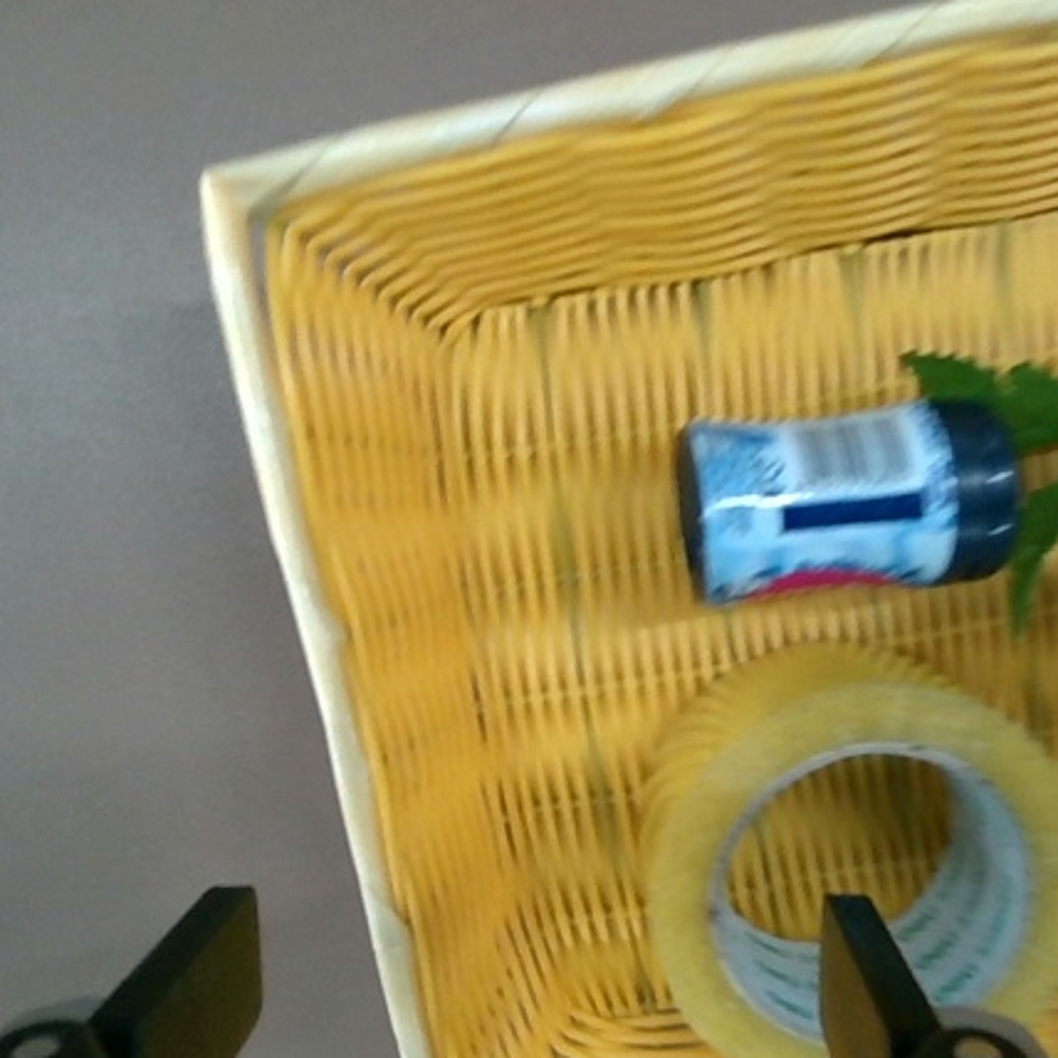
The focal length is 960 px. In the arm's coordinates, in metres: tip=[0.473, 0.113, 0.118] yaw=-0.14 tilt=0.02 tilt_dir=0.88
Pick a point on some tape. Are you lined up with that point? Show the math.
Tape: at (863, 861)
Spot straight below the gripper: (566, 737)
Error right in the picture ≈ 0.086 m
Error up in the picture ≈ -0.039 m
Picture right, in the arm's axes = (cos(yaw), sin(yaw)) = (cos(-0.14), sin(-0.14)) = (0.990, -0.140)
Picture up, in the arm's axes = (-sin(yaw), cos(yaw)) = (0.140, 0.990)
Move = error right × picture right + error up × picture up = 0.086 × (0.990, -0.140) + (-0.039) × (0.140, 0.990) = (0.080, -0.051) m
Target = tip + move = (0.473, 0.113) + (0.080, -0.051) = (0.553, 0.062) m
Length of the move = √(0.080² + (-0.051)²) = 0.095 m
Lined up (within 0.02 m)? 0.095 ≥ 0.02, so no
